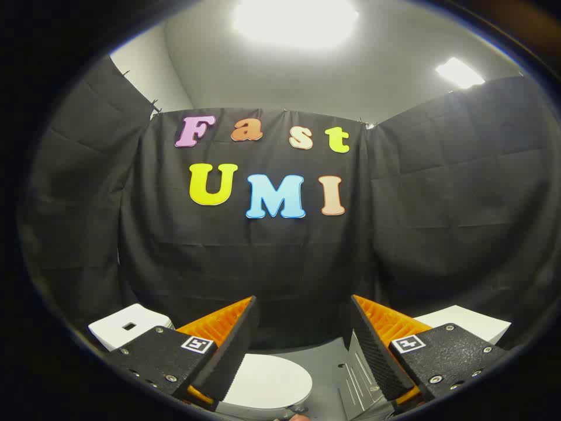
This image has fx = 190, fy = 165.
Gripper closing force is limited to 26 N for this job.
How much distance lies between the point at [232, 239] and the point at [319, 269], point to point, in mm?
589

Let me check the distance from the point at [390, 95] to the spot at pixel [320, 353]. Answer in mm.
3680

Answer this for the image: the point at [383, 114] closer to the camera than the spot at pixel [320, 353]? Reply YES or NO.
NO.

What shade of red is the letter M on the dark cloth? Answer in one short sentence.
The letter M is not red; it is blue.

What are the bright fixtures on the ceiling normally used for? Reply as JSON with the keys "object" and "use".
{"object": "ceiling light", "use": "lighting the room"}

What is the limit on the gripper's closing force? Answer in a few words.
26 N

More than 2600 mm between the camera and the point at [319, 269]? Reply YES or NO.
NO.

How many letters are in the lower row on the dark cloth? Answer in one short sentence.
There are three letters in the lower row.

